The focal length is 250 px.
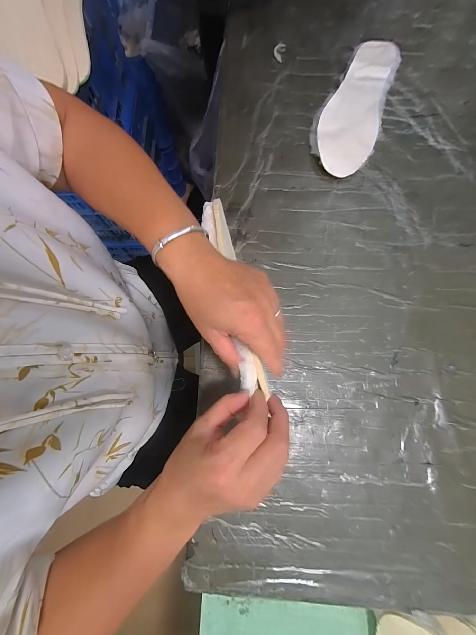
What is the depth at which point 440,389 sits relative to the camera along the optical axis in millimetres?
348

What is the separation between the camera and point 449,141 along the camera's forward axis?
0.436 metres

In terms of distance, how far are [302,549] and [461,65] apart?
0.804 meters

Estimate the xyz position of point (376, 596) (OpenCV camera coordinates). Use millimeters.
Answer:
(148, 301, 288)

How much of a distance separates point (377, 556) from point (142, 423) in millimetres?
305

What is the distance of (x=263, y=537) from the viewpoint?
0.300 meters

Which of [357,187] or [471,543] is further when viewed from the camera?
[357,187]

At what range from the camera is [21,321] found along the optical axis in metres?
0.186

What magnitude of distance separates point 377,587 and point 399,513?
7.7 centimetres

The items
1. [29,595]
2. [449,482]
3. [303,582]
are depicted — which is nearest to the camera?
[29,595]

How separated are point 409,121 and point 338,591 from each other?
2.204ft

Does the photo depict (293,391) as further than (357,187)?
No

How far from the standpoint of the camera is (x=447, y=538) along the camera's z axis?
1.008ft

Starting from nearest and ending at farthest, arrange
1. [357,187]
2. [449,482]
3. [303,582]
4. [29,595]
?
[29,595], [303,582], [449,482], [357,187]

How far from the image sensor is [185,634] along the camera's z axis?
2.842 ft

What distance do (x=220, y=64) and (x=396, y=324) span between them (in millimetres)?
567

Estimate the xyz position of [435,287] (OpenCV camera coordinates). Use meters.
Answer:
(0.278, -0.043, 0.382)

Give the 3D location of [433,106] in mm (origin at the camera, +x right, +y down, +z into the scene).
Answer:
(326, -356, 449)

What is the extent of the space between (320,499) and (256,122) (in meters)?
0.562

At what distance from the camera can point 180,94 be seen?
79.7 centimetres

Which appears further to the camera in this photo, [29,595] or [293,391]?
[293,391]

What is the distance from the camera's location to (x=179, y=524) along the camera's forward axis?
0.218 m

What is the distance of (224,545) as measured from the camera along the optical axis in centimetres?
29.5
